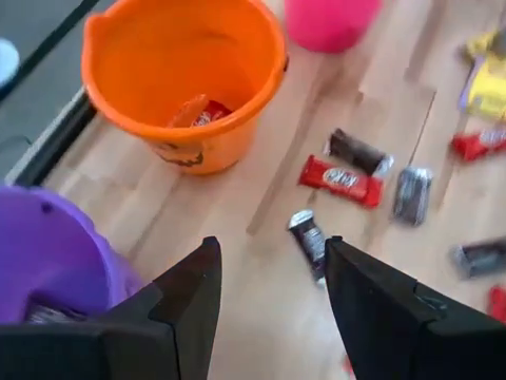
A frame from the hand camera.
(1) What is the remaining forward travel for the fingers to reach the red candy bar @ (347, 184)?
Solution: 24.9 centimetres
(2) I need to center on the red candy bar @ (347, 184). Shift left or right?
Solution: right
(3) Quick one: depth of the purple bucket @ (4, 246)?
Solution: 28.3 centimetres
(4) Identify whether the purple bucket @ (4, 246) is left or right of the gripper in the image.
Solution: left
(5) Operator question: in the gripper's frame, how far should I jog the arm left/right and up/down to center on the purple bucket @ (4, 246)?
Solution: 21.0 centimetres to the left and 8.3 centimetres down
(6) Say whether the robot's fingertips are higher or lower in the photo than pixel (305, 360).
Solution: higher
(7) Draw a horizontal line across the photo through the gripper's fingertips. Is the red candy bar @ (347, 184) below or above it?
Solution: above
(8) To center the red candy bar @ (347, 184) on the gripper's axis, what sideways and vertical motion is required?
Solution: 9.9 centimetres to the right and 5.9 centimetres down
